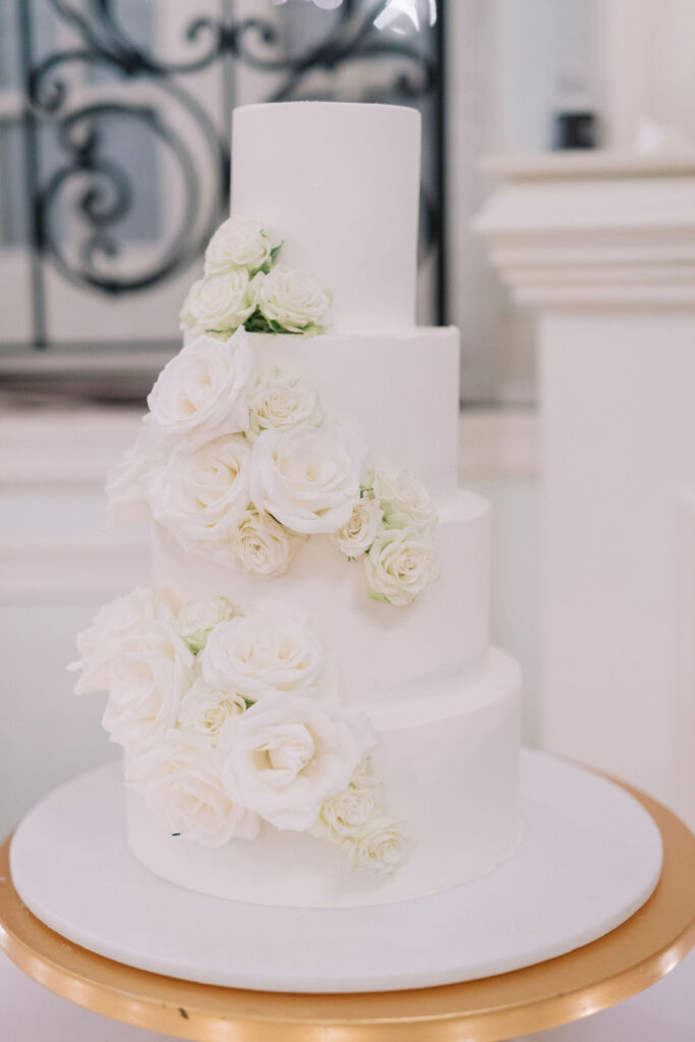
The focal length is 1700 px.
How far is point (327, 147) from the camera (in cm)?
109.2
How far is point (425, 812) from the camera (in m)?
1.105
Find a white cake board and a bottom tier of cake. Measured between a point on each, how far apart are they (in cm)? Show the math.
White cake board: at (354, 943), depth: about 103.1 cm
Bottom tier of cake: at (421, 790), depth: about 110.2 cm
Offset in the image plane: about 9.3 cm
Depth offset = 110.2 - 103.1 = 7.1 cm
Straight-line distance = sqrt(offset in the image plane^2 + depth offset^2) = sqrt(9.3^2 + 7.1^2) = 11.7 cm
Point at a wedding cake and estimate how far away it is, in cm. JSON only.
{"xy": [312, 553], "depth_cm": 108.7}
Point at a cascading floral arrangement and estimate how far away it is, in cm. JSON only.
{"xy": [254, 516], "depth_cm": 105.4}
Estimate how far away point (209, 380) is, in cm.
105.3
